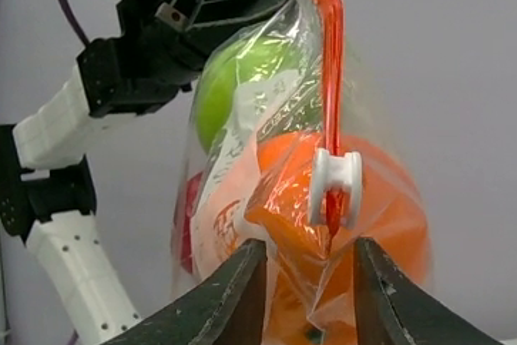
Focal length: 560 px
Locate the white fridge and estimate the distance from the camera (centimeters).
Not in view.
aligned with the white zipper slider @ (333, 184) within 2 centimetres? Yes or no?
Yes.
